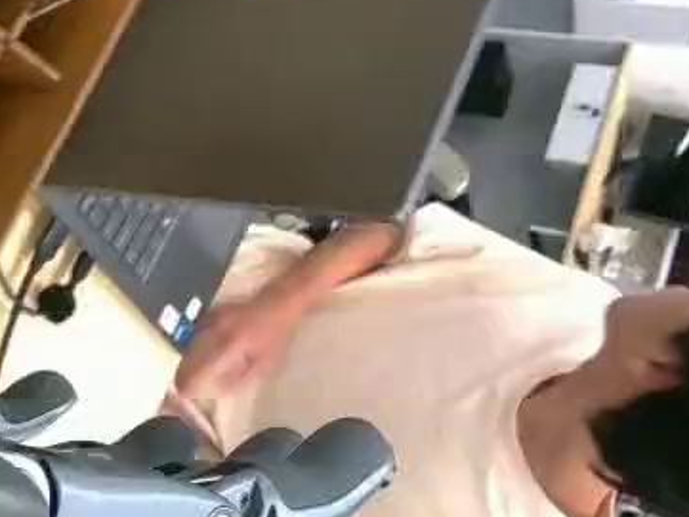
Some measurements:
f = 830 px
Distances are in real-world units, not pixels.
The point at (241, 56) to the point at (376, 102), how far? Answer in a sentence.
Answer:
Going straight from the point at (241, 56) to the point at (376, 102) covers 9.6 centimeters.
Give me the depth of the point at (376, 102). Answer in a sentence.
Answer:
The distance from the camera to the point at (376, 102) is 35.7 centimeters.
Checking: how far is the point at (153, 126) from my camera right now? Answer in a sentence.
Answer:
The point at (153, 126) has a depth from the camera of 41.8 centimeters.
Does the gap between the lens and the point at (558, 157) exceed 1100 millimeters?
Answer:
Yes.
